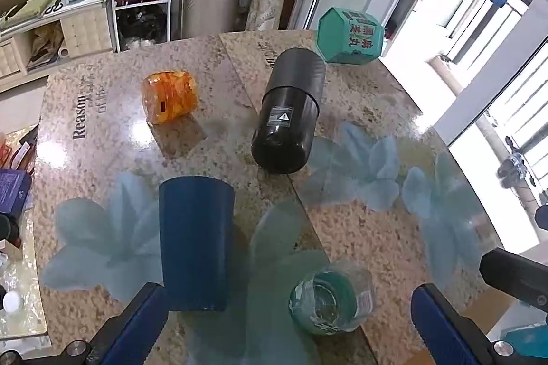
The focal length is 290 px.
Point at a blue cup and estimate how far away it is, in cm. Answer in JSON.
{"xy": [195, 205], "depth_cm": 23.3}
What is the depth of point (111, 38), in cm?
115.0
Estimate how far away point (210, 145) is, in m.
0.344
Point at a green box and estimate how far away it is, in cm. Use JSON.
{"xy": [348, 35], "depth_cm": 42.5}
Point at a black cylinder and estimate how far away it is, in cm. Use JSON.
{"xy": [282, 138], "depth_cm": 29.8}
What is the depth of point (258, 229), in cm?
31.2
